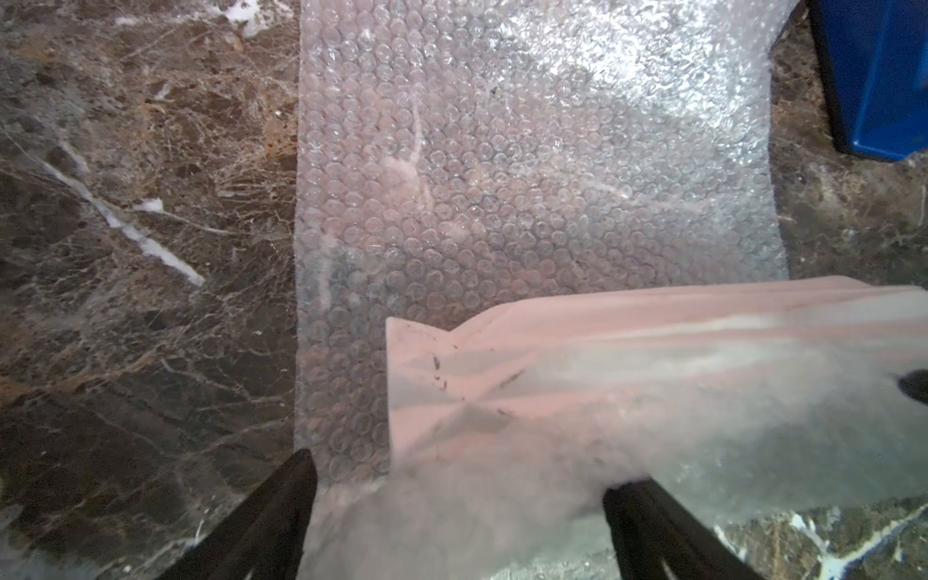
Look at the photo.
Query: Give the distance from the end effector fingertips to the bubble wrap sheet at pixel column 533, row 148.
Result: around 0.167 m
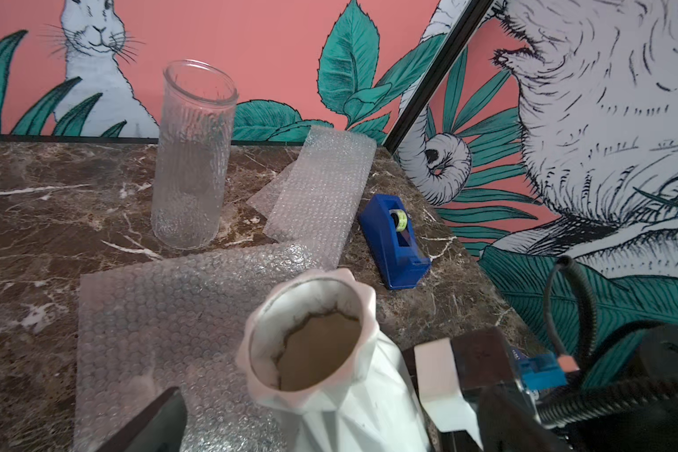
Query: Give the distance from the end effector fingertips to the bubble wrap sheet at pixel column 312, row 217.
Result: around 0.425 m
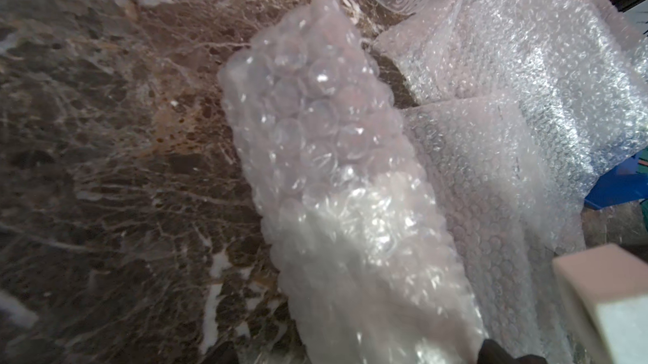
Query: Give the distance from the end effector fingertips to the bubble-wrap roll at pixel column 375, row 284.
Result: around 0.023 m
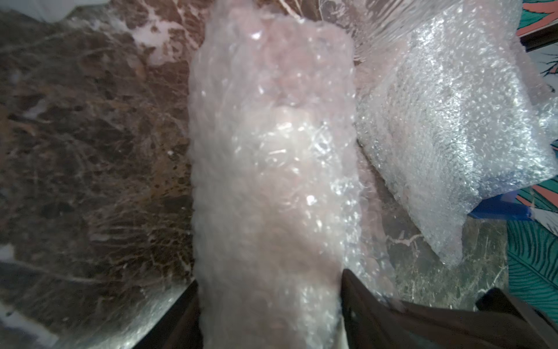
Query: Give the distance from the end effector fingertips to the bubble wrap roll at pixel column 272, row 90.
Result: around 0.081 m
